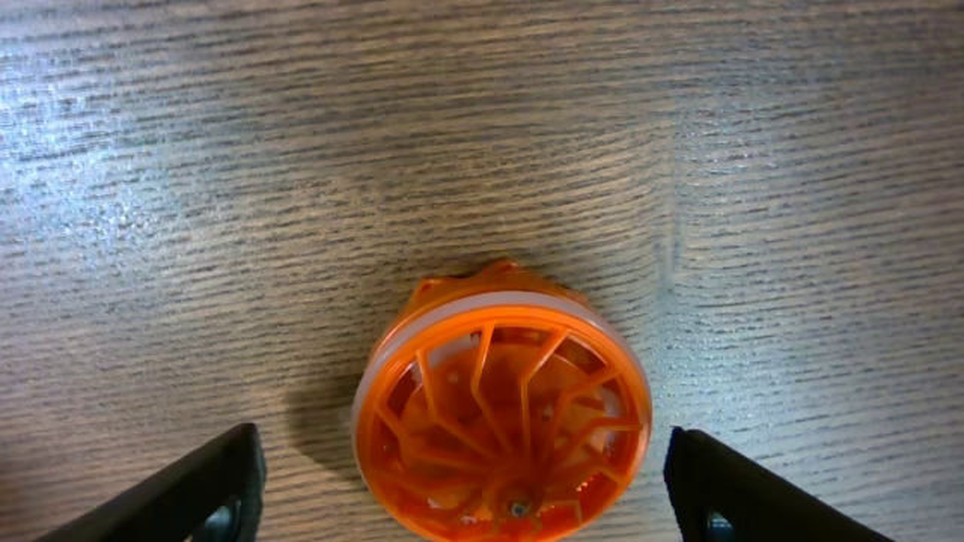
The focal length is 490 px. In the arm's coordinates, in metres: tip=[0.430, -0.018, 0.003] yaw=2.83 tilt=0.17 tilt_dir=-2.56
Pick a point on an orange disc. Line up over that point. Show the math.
Orange disc: pixel (503, 408)
Where the gripper would land: (476, 448)
Error right in the picture ~ 0.003 m
Error up in the picture ~ 0.016 m
Picture right, in the arm's axes = (cos(yaw), sin(yaw)) = (cos(2.83), sin(2.83)) = (-0.952, 0.307)
Picture up, in the arm's axes = (-sin(yaw), cos(yaw)) = (-0.307, -0.952)
Move = error right * picture right + error up * picture up = 0.003 * (-0.952, 0.307) + 0.016 * (-0.307, -0.952) = (-0.008, -0.014) m
Goal = tip + move = (0.430, -0.018) + (-0.008, -0.014) = (0.422, -0.032) m
Length of the move = sqrt((-0.008)**2 + (-0.014)**2) = 0.016 m
Lined up already (within 0.02 m)? 0.016 < 0.02, so yes
